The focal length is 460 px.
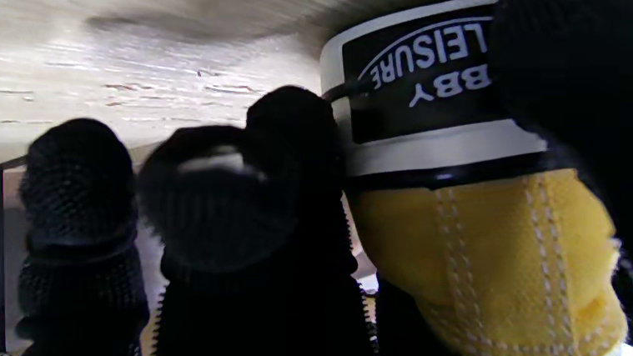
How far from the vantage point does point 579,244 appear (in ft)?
0.273

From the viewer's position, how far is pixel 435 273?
90mm

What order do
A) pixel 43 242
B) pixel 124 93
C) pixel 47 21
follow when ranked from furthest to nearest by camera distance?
pixel 124 93, pixel 43 242, pixel 47 21

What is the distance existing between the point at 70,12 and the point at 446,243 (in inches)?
3.04

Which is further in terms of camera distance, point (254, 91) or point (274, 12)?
point (254, 91)

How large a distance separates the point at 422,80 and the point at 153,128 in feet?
0.565

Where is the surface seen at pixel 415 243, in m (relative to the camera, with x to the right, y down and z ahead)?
(0.019, 0.012, 0.091)

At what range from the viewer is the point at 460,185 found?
8.5cm

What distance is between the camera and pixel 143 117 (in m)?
0.188

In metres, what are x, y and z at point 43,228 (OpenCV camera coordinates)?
(-0.057, 0.010, 0.092)

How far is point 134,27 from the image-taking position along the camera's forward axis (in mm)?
80

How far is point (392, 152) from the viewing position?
0.293 ft

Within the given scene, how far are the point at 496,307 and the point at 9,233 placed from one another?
1.426ft

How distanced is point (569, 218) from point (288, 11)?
6.1 centimetres

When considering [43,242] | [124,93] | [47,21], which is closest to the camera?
[47,21]

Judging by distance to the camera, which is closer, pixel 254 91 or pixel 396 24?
pixel 396 24

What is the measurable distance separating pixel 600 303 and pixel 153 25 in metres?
0.094

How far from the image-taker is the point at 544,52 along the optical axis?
6.5cm

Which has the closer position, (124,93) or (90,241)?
(90,241)

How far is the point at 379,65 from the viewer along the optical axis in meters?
0.089

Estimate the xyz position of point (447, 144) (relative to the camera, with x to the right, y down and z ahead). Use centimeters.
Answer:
(2.3, -0.6, 8.4)

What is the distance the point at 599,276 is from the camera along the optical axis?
0.280 ft

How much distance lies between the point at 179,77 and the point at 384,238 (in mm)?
70
